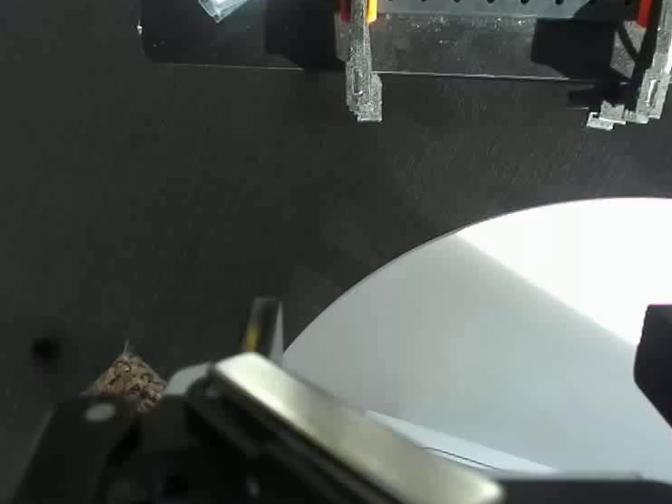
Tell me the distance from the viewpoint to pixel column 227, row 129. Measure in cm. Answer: The camera is 149.0cm from pixel column 227, row 129.
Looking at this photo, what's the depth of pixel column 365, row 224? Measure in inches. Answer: 58.2in, roughly.
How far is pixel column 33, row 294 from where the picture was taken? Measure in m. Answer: 1.609m, roughly.
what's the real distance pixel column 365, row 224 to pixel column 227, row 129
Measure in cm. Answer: 37.4cm or so.
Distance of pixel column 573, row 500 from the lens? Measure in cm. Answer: I'd estimate 9.0cm.
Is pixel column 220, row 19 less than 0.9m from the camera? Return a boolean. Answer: true
